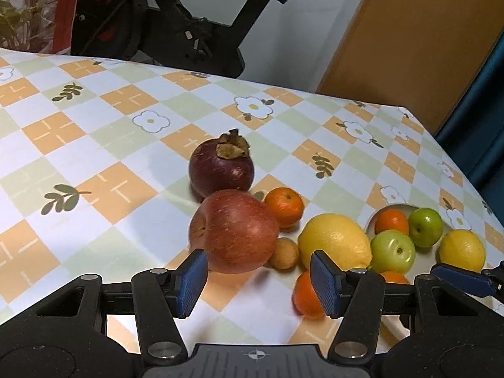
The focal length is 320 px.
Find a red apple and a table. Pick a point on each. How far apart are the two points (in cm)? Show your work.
Red apple: at (234, 232), depth ≈ 20.2 cm
Table: at (52, 133), depth ≈ 27.4 cm
Gap in the image plane ≈ 21.2 cm
Depth gap = 27.4 - 20.2 = 7.2 cm
Total distance = √(gap in the image plane² + depth gap²) = √(21.2² + 7.2²) = 22.4 cm
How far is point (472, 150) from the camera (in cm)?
63.7
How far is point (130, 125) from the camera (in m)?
0.322
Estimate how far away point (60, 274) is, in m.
0.187
